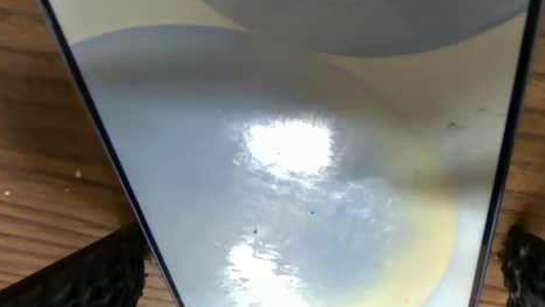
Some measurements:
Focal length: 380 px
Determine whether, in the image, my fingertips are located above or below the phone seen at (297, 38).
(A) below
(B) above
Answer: A
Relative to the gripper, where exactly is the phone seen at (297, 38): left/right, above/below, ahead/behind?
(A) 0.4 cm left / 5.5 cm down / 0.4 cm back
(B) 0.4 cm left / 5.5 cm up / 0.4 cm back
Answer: B
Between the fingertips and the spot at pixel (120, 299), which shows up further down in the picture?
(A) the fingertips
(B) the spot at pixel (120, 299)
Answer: B
